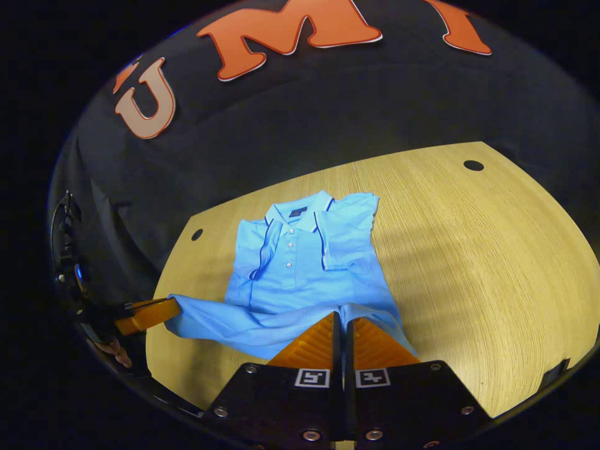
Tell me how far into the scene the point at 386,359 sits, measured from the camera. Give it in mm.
I'd say 71 mm.
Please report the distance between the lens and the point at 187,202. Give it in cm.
Roughly 69 cm.
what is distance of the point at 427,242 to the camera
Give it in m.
About 0.26 m.
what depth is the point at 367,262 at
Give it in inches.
It's roughly 11 in from the lens.
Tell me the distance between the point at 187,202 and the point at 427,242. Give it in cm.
They're about 78 cm apart.
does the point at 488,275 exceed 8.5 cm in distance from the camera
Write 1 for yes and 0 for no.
1
